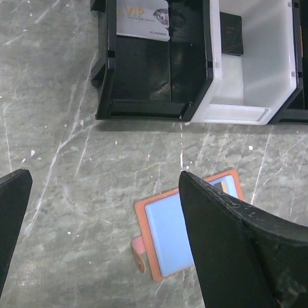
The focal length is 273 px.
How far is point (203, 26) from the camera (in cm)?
29.8
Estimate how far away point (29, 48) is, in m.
0.317
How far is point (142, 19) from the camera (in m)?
0.355
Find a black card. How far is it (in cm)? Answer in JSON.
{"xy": [231, 34], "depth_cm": 39.7}
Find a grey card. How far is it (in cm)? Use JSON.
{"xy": [143, 15], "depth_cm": 35.5}
